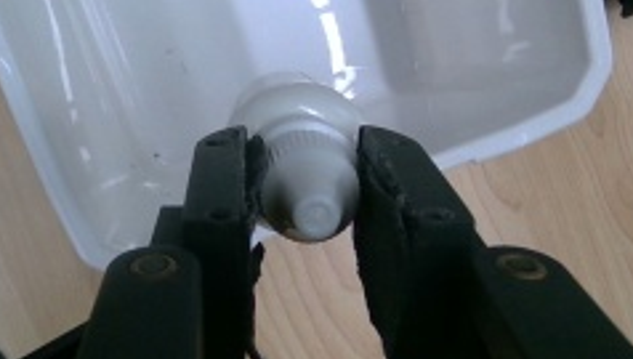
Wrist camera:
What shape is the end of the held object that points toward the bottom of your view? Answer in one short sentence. It tapers like a cone to a blunt, rounded tip.
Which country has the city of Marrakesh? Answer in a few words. Morocco, in North Africa
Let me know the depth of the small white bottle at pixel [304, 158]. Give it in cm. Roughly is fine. 10 centimeters
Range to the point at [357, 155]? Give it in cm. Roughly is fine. 11 centimeters
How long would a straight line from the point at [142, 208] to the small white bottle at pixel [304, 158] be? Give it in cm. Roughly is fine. 21 centimeters
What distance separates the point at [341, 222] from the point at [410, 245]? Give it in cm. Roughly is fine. 2 centimeters
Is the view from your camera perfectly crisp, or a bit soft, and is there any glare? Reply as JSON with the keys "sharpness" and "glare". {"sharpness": "a bit soft", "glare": true}
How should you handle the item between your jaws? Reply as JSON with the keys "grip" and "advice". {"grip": "firm but gentle", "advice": "Hold it steady and avoid squeezing hard, in case it deforms or leaks."}
